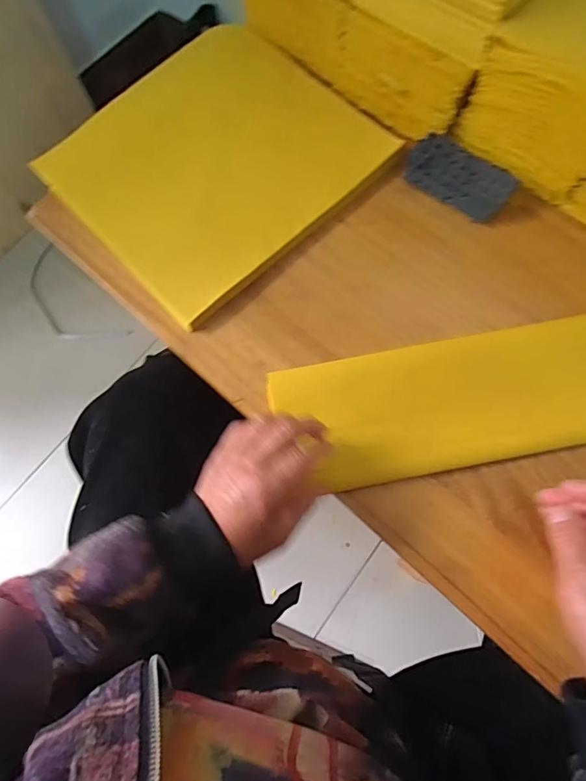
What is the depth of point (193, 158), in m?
0.487
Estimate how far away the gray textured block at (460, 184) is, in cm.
46.6
